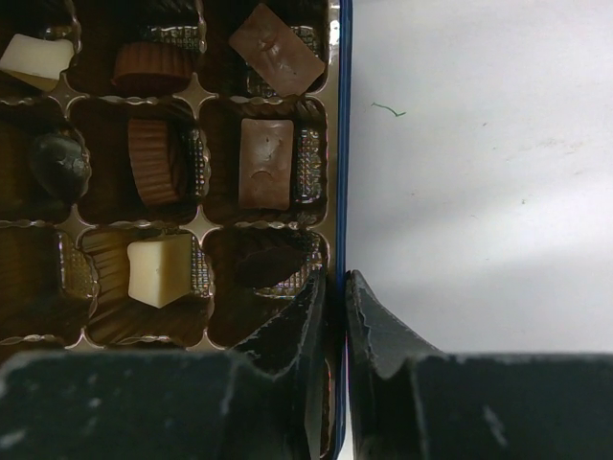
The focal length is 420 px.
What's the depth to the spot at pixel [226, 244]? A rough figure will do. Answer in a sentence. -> Its depth is about 0.17 m.
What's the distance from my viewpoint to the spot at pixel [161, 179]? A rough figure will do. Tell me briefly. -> Somewhere near 0.16 m.
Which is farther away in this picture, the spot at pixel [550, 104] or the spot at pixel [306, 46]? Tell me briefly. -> Looks like the spot at pixel [550, 104].
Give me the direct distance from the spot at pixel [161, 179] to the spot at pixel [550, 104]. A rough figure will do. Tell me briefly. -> Estimated: 0.19 m.
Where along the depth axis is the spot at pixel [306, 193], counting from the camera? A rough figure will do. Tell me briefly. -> 0.18 m or so.
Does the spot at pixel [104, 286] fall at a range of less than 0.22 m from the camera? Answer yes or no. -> yes
